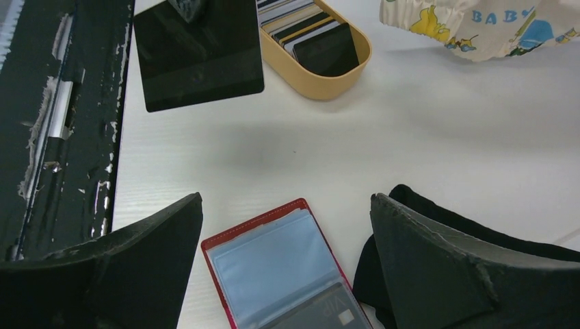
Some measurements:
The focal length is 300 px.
1. which one's farther from the fingertips, the tan tray located at x=317, y=87 or the grey VIP credit card?
the tan tray
2. Need to move the gripper toward the black cloth located at x=369, y=287 — which way sideways should it go?
right
3. If the fingertips moved straight toward the card holder located at x=282, y=286 and could travel 3 in, would they reach it?
no
4. Against the black cloth located at x=369, y=287, is the tan tray located at x=317, y=87 down or up in the picture?
up
